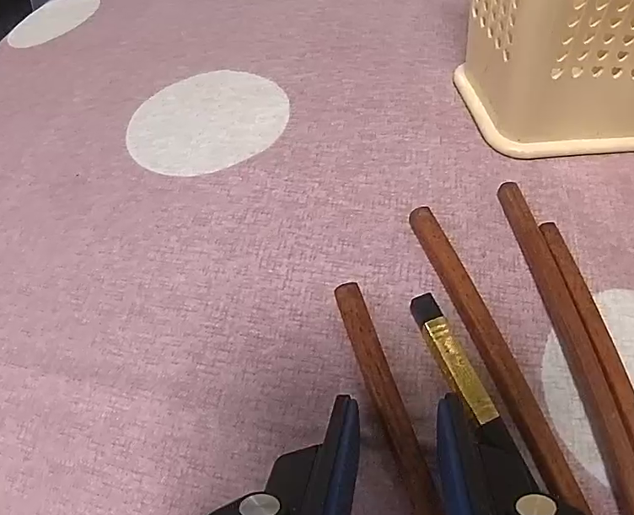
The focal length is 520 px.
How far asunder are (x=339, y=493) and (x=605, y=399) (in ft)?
0.269

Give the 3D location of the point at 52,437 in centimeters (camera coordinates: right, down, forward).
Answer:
(-7.9, 5.0, 13.0)

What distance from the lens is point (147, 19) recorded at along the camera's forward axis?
27.1 centimetres

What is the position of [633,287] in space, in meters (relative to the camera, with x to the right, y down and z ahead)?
(0.101, 0.009, 0.144)

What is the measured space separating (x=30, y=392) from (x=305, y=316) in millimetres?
90

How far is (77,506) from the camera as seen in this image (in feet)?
0.385

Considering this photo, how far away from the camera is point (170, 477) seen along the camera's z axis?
4.80 inches

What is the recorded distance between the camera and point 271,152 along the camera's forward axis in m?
0.191

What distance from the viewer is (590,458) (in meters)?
0.114

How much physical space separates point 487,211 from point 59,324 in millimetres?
146

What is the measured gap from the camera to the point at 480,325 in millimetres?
137

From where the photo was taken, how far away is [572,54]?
0.145 meters

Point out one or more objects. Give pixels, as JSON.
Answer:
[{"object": "gold band", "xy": [453, 359]}]

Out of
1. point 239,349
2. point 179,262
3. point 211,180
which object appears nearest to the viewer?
point 239,349

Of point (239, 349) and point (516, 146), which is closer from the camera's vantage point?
point (239, 349)

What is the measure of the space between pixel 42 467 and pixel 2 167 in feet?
0.470

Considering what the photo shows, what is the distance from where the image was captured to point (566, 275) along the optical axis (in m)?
0.144

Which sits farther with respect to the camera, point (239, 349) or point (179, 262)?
point (179, 262)
